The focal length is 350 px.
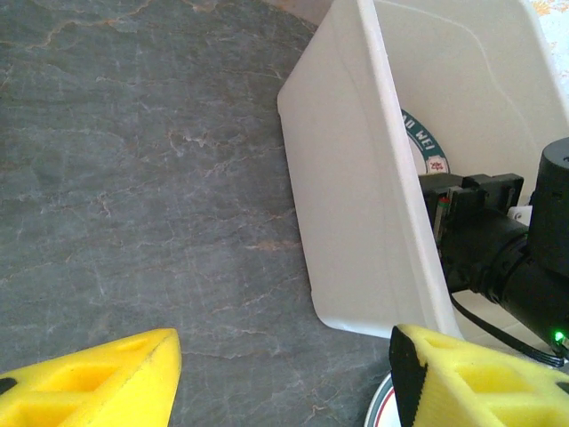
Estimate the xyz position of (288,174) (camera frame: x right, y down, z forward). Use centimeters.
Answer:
(0.9, -4.3, 38.6)

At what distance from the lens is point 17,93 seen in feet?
0.961

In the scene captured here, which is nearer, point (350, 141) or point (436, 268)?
point (436, 268)

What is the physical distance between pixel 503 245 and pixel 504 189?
0.181ft

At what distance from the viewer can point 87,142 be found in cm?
30.7

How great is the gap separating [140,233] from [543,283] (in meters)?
0.298

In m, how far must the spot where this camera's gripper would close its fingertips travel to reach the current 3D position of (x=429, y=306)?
0.137

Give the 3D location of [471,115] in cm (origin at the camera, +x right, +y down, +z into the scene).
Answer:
(21.6, -11.2, 39.2)

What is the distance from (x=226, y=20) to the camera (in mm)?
404

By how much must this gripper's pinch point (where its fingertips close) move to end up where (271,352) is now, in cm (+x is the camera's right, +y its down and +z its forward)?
(-0.9, 9.6, 23.5)

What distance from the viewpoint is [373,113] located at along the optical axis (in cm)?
23.3

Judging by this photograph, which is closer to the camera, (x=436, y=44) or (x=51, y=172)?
(x=51, y=172)

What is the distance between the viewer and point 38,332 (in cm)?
25.9

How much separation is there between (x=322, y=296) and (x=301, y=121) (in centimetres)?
17.2

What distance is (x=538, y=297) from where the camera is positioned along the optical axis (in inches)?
8.03

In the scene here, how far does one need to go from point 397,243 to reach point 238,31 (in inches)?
12.60

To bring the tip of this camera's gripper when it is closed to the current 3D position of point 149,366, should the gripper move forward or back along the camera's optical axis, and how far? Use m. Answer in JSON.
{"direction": "back", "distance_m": 0.017}

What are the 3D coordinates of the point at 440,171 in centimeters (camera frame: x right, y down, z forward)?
(19.5, -5.2, 42.4)

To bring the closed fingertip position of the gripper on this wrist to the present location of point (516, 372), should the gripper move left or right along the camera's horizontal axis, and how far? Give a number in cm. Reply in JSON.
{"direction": "right", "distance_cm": 4.3}

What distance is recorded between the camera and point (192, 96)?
361mm

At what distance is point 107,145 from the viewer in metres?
0.313

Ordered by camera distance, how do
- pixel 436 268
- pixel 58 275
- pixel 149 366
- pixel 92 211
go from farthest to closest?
pixel 92 211 > pixel 58 275 > pixel 436 268 > pixel 149 366

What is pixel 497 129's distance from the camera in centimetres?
37.0

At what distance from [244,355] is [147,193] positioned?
0.565 ft

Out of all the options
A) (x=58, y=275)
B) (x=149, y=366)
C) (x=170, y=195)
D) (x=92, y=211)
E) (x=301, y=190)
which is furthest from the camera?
(x=301, y=190)

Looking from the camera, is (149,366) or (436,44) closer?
(149,366)

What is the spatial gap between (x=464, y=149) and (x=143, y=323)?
0.385 metres
